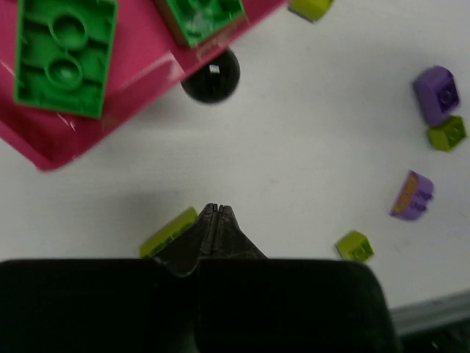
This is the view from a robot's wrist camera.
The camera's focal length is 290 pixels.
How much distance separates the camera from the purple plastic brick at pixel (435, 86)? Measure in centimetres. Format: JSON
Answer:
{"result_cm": 31.5}
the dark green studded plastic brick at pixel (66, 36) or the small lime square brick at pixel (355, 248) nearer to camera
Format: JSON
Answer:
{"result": "dark green studded plastic brick"}
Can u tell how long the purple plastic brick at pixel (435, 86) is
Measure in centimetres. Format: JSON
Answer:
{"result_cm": 6.2}
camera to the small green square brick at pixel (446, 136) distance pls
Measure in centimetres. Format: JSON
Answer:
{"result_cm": 33.9}
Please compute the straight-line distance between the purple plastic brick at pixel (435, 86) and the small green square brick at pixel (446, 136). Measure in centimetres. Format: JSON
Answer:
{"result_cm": 6.5}
